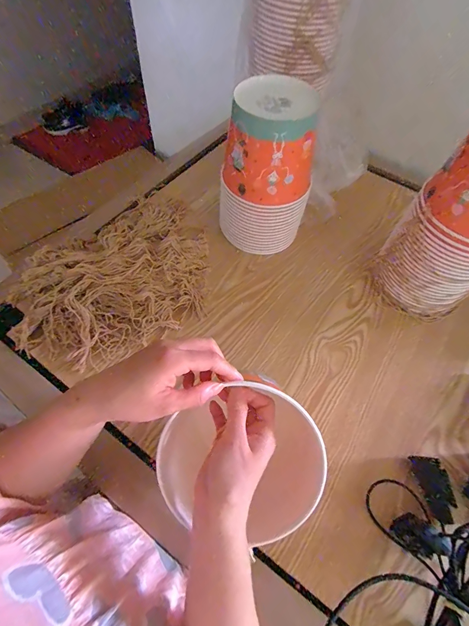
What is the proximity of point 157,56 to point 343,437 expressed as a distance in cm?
113.3

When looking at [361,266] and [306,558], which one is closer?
[306,558]

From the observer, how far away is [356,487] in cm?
43.2

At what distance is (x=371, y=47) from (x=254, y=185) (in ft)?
1.559

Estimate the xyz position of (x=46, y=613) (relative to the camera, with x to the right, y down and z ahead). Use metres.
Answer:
(-0.141, 0.225, 0.240)

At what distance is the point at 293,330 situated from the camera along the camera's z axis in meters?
0.554

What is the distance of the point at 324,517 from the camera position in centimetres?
41.9

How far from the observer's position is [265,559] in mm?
398

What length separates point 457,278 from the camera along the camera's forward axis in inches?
19.57

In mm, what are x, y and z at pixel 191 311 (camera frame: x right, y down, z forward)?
(-74, -3, 548)

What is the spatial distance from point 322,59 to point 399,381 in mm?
562

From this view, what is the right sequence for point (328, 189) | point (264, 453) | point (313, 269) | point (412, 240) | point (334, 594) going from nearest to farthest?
point (264, 453)
point (334, 594)
point (412, 240)
point (313, 269)
point (328, 189)

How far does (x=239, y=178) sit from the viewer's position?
51.8cm

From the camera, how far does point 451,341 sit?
1.839 ft

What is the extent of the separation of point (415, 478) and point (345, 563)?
0.471 ft

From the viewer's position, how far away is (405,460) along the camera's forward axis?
17.79 inches

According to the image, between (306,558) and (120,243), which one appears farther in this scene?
(120,243)

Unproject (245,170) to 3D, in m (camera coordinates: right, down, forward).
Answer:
(0.017, -0.222, 0.500)

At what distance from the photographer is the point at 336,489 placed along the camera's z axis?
1.420 feet

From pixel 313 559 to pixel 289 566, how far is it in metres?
0.031

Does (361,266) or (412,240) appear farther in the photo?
(361,266)

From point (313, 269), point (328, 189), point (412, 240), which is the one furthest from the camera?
point (328, 189)

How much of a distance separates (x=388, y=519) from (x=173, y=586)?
275mm
